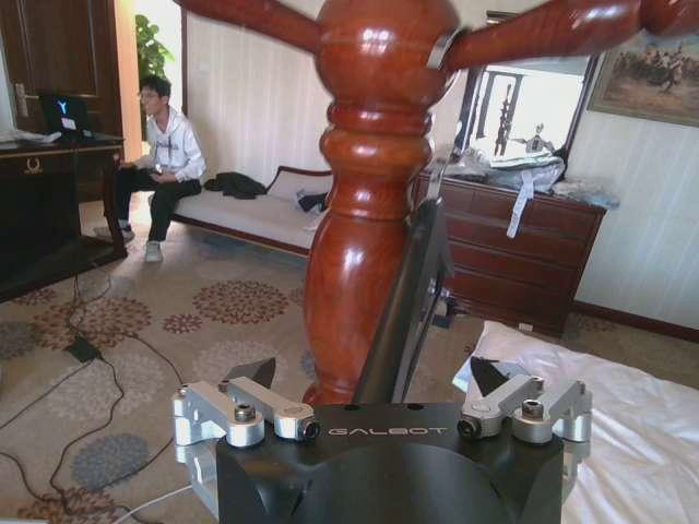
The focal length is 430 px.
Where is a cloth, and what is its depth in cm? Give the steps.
Location: (176, 152)
Edge pixels: (168, 169), (184, 117)
Size in pixels = √((184 - 168)² + (169 - 117)²) = 54 px
Physical size ≈ 40.5 cm
Distance = focal length · physical size / size in pixels = 430 · 40.5 / 54 = 322.5 cm
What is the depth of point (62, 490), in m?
1.40
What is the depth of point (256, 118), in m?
3.60
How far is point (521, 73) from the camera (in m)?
2.84
